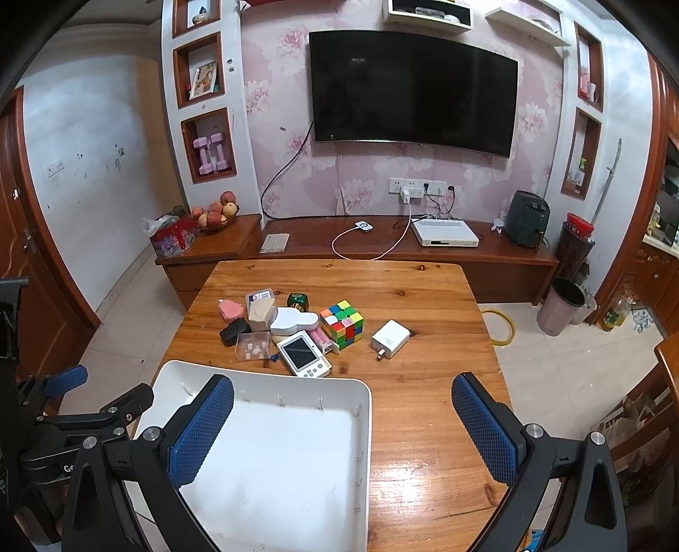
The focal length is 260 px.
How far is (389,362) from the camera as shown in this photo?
1.410ft

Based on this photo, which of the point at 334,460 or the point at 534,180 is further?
the point at 534,180

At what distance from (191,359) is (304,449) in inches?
10.94

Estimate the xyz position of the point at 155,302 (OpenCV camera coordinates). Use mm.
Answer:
(-1343, 21, 1526)

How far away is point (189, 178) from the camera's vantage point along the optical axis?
1.155 m

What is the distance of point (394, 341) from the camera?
1.410ft

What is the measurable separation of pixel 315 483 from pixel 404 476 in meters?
0.119

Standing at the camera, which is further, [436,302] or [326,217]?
[326,217]

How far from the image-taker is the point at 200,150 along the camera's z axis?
3.592 feet

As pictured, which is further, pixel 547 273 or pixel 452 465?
pixel 547 273

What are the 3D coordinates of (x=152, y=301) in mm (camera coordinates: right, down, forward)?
(-1389, 12, 1541)

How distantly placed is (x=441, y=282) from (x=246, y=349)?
447mm

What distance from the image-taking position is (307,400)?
0.354 m

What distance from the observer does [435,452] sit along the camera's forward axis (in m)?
0.309

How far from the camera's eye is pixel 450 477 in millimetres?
278

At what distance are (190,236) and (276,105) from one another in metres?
0.784

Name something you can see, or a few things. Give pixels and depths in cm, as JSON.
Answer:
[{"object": "white set-top box", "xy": [446, 234], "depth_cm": 122.3}, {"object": "fruit bowl", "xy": [214, 217], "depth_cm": 111.3}, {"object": "white charger", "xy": [391, 336], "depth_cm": 43.8}, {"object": "low wooden cabinet", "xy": [382, 246], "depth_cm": 121.6}, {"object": "TV", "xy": [414, 91], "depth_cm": 91.4}, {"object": "bin", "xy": [562, 306], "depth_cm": 105.5}]

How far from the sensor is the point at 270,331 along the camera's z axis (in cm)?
45.2
